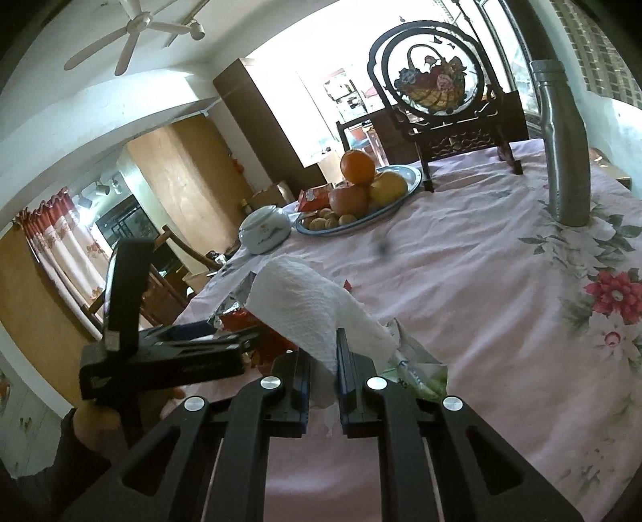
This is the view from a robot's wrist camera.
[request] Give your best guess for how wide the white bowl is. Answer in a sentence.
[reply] The true width of the white bowl is 13.5 centimetres.
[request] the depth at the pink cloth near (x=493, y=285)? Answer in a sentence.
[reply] The distance from the camera to the pink cloth near (x=493, y=285) comes out to 21.1 centimetres.
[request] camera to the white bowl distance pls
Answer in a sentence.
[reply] The distance between the lens and the white bowl is 57.0 centimetres.
